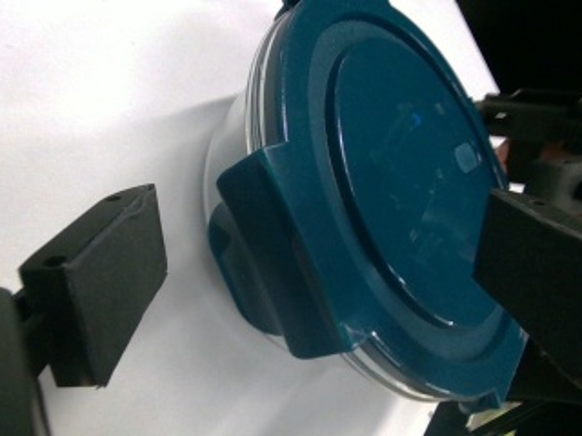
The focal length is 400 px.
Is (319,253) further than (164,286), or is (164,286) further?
(164,286)

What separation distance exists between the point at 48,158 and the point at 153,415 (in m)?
0.085

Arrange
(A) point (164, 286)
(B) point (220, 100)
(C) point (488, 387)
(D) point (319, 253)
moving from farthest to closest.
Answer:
(B) point (220, 100) > (A) point (164, 286) > (C) point (488, 387) > (D) point (319, 253)

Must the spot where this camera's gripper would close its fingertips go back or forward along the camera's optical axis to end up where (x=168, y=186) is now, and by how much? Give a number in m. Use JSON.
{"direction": "forward", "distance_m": 0.039}

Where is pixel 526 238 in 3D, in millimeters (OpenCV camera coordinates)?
(52, 5, 86)

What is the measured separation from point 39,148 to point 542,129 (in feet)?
0.786

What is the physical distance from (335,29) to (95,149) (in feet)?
0.285

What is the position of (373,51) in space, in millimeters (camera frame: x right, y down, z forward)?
(28, -56, 131)

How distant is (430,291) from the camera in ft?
0.350

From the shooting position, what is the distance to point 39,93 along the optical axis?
0.125 meters

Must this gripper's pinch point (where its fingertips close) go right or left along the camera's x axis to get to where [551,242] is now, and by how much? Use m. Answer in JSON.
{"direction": "right", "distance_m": 0.048}

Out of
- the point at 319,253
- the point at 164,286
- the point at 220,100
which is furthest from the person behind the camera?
the point at 220,100

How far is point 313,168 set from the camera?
8.9cm

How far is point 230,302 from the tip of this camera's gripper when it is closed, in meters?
0.063

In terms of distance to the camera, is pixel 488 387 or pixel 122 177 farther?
pixel 122 177

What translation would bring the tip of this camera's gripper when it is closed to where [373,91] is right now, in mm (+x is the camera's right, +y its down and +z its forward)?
(20, -34, 14)

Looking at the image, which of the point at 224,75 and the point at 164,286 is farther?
the point at 224,75

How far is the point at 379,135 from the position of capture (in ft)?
0.374

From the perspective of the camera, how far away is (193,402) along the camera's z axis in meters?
0.130

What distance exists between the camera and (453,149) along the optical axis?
15.9 cm

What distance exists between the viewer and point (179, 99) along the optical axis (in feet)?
0.531

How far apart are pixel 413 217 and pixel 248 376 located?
8.5 cm

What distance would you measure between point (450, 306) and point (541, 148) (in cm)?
16.2

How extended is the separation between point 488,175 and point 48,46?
0.587 ft

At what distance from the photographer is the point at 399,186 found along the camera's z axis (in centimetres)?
11.3

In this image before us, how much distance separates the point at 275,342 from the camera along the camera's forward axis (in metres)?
0.156

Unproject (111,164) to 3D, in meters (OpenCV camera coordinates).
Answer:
(-0.061, -0.018, 0.134)
